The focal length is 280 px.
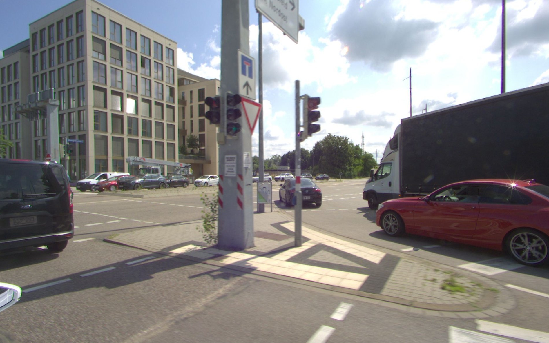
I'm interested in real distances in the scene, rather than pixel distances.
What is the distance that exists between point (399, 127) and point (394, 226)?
231 inches

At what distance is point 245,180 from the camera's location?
5842 millimetres

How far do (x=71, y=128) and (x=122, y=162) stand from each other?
867 centimetres

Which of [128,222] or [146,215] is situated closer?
[128,222]

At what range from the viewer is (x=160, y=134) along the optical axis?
5302 cm

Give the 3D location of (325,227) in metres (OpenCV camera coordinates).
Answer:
(1.53, 1.61, 8.50)

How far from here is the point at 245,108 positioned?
602cm

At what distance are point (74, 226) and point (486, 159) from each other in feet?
34.7

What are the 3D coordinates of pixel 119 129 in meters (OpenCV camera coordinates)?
(-25.11, -6.57, 46.21)

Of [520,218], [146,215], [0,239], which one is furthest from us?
[146,215]

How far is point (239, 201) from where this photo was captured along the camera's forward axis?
5819mm

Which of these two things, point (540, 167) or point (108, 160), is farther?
point (108, 160)

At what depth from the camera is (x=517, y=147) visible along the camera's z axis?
7.73 m

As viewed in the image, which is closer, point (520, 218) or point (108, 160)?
point (520, 218)

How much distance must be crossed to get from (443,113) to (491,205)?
5.33 meters

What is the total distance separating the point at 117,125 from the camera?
45.9 m

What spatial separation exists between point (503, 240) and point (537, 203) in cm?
82

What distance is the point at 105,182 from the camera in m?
25.0

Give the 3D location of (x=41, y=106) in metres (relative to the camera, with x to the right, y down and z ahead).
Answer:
(-14.97, -3.99, 18.33)

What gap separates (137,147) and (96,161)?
7.13 m

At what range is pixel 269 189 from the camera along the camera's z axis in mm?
12291

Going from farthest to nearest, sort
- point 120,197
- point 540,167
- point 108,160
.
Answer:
point 108,160 > point 120,197 > point 540,167

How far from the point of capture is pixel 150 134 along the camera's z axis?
51.7m
